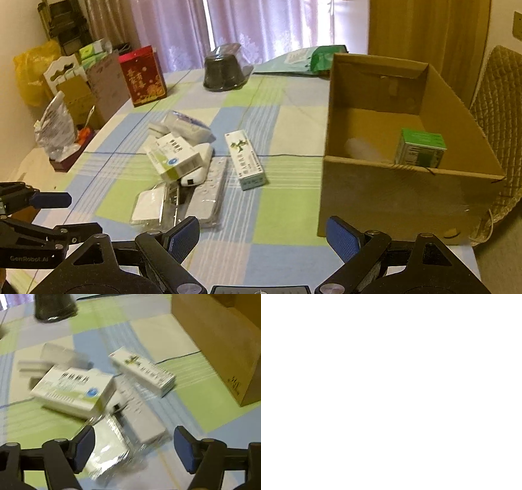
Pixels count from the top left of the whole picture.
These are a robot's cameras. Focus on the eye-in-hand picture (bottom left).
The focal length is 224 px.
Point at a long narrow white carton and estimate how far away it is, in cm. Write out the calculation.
Position in the image: (142, 370)
Edge pixels: (135, 380), (148, 359)
Apparent span = √((148 - 135)² + (380 - 359)²) = 25 px
True span ≈ 4.4 cm
Depth = focal length × true span / apparent span = 224 × 4.4 / 25 = 39.4 cm
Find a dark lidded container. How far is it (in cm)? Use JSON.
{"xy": [54, 300], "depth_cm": 54.1}
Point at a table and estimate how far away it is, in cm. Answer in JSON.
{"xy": [0, 388], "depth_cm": 38.6}
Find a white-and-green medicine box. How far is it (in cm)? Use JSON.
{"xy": [73, 391], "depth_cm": 31.5}
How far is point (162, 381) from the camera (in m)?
0.356
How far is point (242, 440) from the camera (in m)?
0.294
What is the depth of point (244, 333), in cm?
29.0
